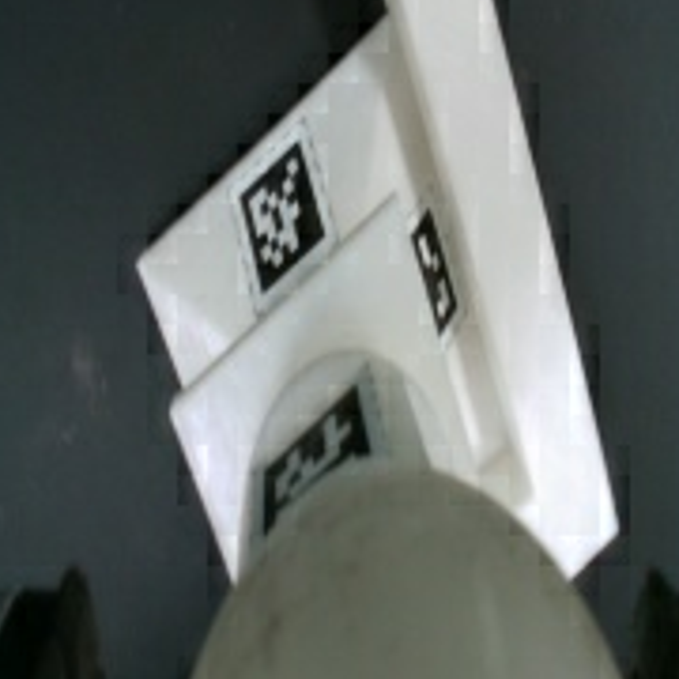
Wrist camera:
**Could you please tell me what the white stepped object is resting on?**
The white stepped object is resting on a dark grey surface.

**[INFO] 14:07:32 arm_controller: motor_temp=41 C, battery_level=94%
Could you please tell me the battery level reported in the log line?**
94%

**Not the pixel distance, the real one: how far is the point at (379, 620) from point (518, 360)?**
~11.8 cm

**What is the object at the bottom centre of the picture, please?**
A rounded, pale grey-white object

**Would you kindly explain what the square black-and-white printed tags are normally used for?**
They are normally used as visual markers that help a camera identify things or work out their position.

